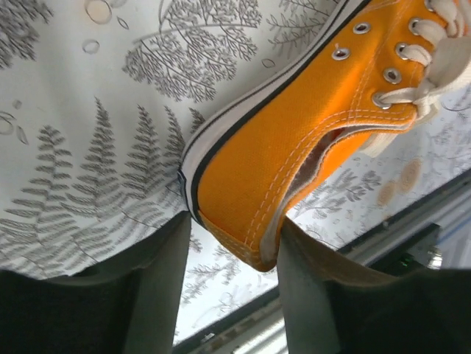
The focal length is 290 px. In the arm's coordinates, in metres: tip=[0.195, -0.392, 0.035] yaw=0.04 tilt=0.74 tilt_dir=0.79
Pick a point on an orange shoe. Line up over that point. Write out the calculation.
Orange shoe: at (381, 63)
Spot straight below the gripper: (206, 198)
Offset right in the image ≈ 0.067 m
Offset up in the image ≈ 0.074 m
Image right, in the arm's axes = (cos(yaw), sin(yaw)) = (cos(0.04), sin(0.04)) = (0.999, 0.040)
Image up, in the arm's axes = (-sin(yaw), cos(yaw)) = (-0.040, 0.999)
Move = offset right · image right + offset up · image up = 0.067 · (0.999, 0.040) + 0.074 · (-0.040, 0.999) = (0.064, 0.077) m
Goal = tip + move = (0.195, -0.392) + (0.064, 0.077) = (0.259, -0.315) m
Length of the move = √(0.064² + 0.077²) = 0.100 m
Lined up before the move (within 0.02 m)? 0.100 ≥ 0.02, so no
